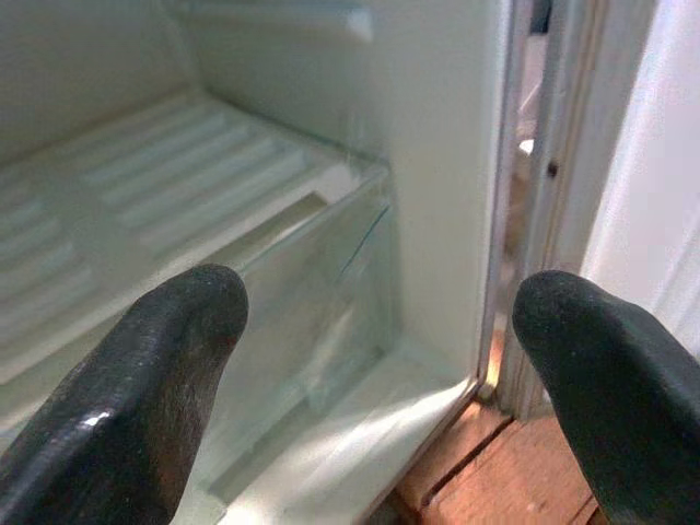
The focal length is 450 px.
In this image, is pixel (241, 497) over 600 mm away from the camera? no
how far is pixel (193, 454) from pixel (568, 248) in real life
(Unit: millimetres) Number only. 261
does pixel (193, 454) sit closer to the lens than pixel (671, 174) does yes
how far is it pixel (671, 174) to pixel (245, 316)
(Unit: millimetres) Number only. 207
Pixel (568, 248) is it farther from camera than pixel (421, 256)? no
